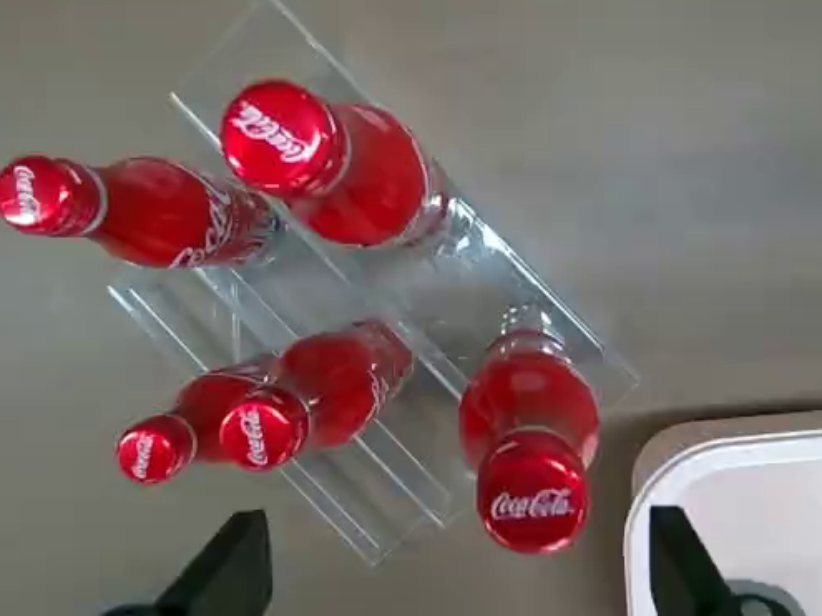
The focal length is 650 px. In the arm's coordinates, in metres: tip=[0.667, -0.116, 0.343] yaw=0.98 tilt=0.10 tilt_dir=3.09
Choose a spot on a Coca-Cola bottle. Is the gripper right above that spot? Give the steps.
Coca-Cola bottle: at (528, 440)
Where the gripper would land: (467, 504)
Offset right in the picture ≈ 0.015 m
Offset up in the picture ≈ 0.015 m
Picture right, in the arm's axes = (cos(yaw), sin(yaw)) = (cos(0.98), sin(0.98)) = (0.557, 0.830)
Picture up, in the arm's axes = (-sin(yaw), cos(yaw)) = (-0.830, 0.557)
Move = offset right · picture right + offset up · picture up = 0.015 · (0.557, 0.830) + 0.015 · (-0.830, 0.557) = (-0.004, 0.021) m
New position = tip + move = (0.667, -0.116) + (-0.004, 0.021) = (0.663, -0.095) m
Length of the move = √((-0.004)² + 0.021²) = 0.021 m
Lined up (within 0.02 m)? 0.021 ≥ 0.02, so no
